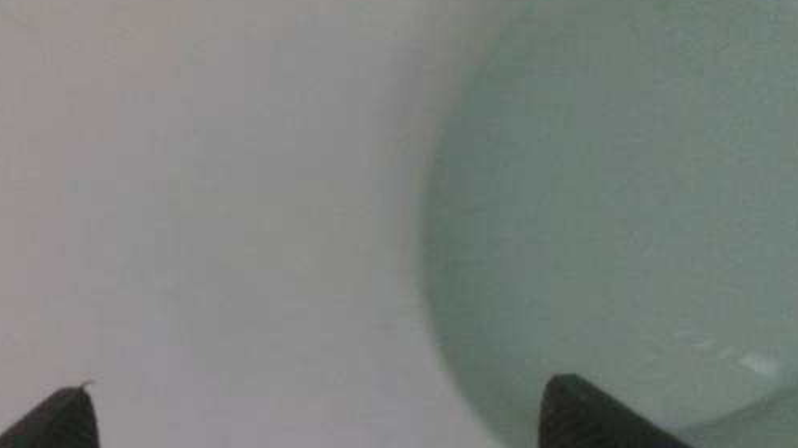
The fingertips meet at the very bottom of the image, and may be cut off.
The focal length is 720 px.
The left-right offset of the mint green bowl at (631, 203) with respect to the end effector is 11 centimetres to the right.
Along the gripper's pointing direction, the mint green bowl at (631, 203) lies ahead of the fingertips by 13 centimetres.
